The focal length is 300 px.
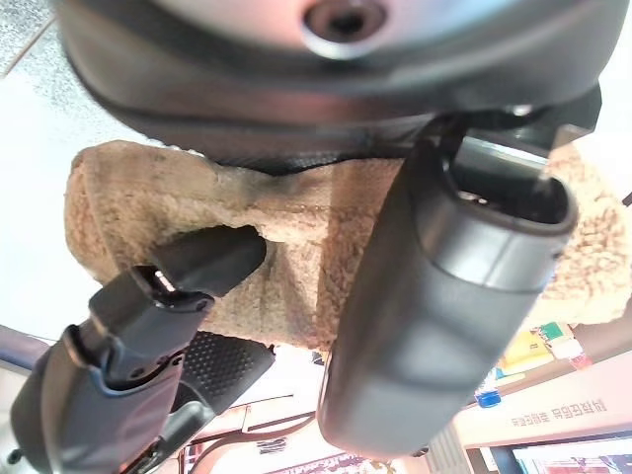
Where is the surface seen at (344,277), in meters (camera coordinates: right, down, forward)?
(0.004, 0.010, 0.099)

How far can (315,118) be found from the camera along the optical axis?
2.49 inches

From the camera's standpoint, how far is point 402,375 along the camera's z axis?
0.249 feet

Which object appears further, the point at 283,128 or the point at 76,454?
the point at 76,454

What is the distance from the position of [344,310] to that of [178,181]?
0.221 ft

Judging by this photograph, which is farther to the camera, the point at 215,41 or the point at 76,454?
the point at 76,454

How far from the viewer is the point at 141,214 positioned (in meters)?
0.097

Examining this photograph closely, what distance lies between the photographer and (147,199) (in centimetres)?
9.5

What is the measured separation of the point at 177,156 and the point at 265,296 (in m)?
0.062

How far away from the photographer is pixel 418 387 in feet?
0.252

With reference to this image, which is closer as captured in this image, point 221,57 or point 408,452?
point 221,57

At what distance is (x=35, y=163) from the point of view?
24.13 inches

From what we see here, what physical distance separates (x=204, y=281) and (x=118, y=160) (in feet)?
0.154

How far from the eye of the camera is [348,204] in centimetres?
9.6

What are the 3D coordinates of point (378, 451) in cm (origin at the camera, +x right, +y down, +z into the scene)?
(1.6, 6.7, 10.0)

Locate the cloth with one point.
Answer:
(147, 201)

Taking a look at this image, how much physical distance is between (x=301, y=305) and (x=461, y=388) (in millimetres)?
57

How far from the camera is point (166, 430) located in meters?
0.164
